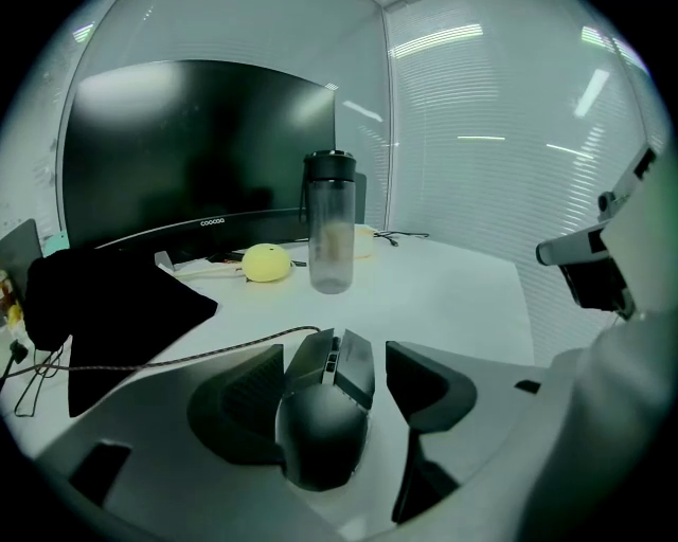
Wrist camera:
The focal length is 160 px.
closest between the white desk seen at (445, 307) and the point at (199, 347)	The point at (199, 347).
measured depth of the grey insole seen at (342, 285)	No grey insole in this image.
